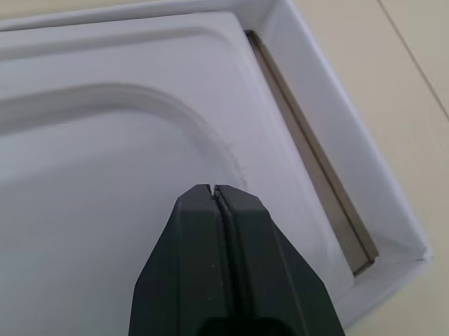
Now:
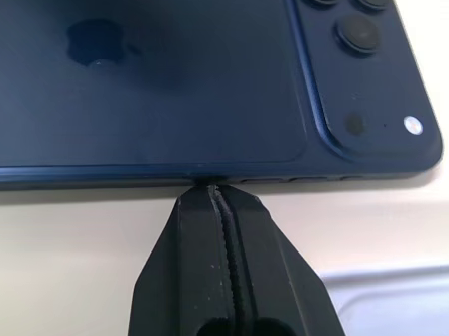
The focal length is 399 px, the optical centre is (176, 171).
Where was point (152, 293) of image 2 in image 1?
on the gripper
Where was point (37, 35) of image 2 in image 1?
out of view
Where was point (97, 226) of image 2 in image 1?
out of view
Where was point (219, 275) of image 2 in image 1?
on the gripper
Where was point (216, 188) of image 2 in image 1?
on the gripper
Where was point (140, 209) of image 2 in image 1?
out of view
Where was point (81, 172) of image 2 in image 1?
out of view
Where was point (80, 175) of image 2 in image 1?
out of view
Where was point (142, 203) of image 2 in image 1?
out of view
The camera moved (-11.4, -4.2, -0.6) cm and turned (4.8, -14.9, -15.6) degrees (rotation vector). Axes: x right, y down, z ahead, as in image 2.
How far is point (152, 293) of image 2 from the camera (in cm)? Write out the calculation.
Same point in image 1: it moves with the camera, so can't triangulate
Depth by eye ≈ 6.2 cm
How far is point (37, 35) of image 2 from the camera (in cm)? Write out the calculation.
Same point in image 1: out of view, so can't triangulate
Depth by eye ≈ 9.5 cm
